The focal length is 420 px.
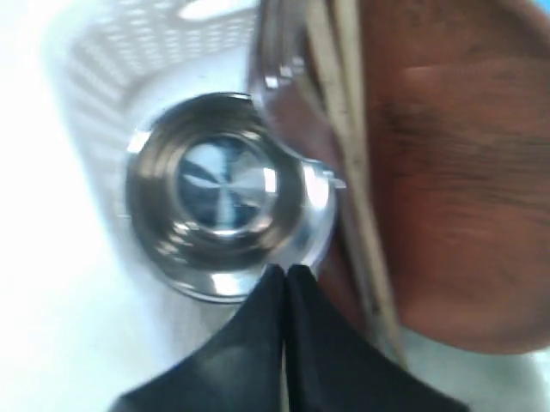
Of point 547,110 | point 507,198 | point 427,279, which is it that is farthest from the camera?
point 427,279

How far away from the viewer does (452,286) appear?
0.167 meters

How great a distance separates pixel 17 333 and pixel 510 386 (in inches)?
9.35

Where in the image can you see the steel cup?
(218, 184)

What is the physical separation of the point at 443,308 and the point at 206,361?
5.17 inches

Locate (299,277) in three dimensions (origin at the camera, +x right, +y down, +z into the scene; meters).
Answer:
(0.006, 0.022, 0.106)

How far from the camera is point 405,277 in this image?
0.180m

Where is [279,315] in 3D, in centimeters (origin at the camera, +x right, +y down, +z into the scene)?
(0.1, 2.6, 8.9)

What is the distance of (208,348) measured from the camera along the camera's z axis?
73mm

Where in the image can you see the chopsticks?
(345, 128)

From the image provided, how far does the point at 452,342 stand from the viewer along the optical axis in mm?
167

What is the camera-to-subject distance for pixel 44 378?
0.661 ft

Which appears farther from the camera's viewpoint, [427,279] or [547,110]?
[427,279]

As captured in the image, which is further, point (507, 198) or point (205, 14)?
point (205, 14)

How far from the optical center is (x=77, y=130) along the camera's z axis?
0.654 ft

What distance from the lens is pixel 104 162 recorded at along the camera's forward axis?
202mm

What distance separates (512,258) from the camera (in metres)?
0.146

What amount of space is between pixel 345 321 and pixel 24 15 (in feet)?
0.643

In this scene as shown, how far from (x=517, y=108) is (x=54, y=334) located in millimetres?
211
